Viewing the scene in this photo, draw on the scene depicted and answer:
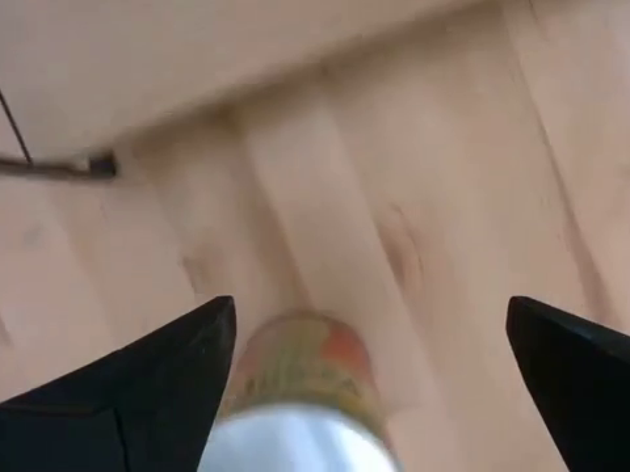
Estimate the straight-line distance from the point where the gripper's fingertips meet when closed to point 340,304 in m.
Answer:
0.094

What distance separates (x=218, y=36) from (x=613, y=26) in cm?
17.9

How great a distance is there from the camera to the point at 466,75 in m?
0.193

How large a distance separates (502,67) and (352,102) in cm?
7.2

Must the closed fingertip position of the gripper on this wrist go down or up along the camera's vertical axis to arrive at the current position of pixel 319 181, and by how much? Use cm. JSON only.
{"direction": "up", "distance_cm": 4.4}

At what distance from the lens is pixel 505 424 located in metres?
0.202

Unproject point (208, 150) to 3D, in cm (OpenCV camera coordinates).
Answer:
(-4.9, -4.0, 19.9)

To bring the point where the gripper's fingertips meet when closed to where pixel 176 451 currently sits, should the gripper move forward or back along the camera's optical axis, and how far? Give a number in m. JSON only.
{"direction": "back", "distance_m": 0.032}

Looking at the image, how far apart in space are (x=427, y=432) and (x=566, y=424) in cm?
13.6

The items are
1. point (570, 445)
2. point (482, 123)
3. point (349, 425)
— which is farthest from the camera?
point (482, 123)

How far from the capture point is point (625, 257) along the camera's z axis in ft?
0.644

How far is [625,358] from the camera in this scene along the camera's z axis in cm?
6.7

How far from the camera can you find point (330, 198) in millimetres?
198

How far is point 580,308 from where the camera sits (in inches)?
7.80

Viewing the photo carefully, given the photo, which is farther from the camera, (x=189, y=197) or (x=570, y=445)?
(x=189, y=197)

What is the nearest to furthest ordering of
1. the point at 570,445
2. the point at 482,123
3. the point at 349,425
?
the point at 570,445 → the point at 349,425 → the point at 482,123

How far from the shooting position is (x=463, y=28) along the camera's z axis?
19.2 centimetres

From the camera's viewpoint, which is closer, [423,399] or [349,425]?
[349,425]

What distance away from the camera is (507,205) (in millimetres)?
196

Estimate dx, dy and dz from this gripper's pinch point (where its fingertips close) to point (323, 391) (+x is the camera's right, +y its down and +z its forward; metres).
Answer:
(-0.014, 0.025, 0.011)

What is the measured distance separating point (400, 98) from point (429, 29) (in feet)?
0.113

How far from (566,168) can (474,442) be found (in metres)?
0.140

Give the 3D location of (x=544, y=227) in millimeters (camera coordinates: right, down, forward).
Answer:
(109, -4, 196)

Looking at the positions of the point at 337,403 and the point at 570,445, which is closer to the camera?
the point at 570,445

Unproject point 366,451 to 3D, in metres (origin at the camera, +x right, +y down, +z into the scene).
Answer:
(0.013, 0.055, 0.107)

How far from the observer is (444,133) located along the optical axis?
0.195 meters

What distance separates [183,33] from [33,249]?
0.405 ft
